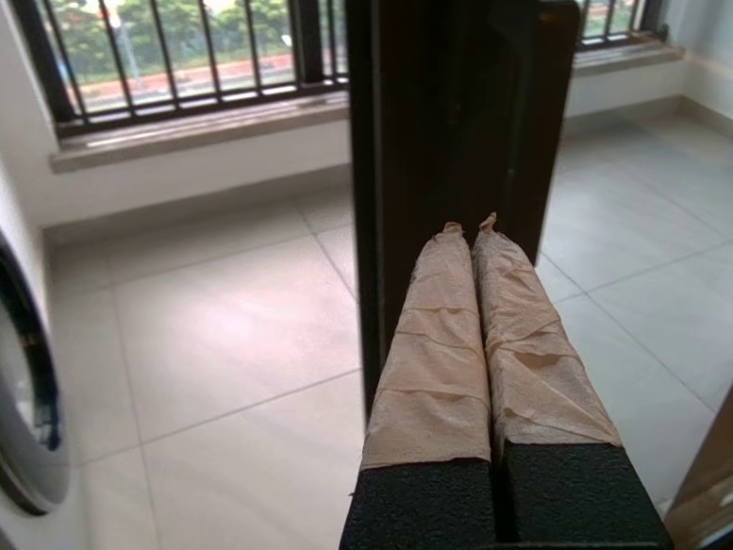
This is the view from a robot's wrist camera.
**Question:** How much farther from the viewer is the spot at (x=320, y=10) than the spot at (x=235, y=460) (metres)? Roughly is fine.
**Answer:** 0.7 meters

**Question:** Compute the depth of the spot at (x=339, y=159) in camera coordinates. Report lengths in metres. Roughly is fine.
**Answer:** 2.1 meters

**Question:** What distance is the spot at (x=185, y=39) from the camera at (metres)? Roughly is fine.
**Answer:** 2.0 meters

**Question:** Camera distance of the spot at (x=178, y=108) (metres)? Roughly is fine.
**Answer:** 2.1 meters

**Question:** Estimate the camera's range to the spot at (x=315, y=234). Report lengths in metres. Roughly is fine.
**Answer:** 2.0 meters

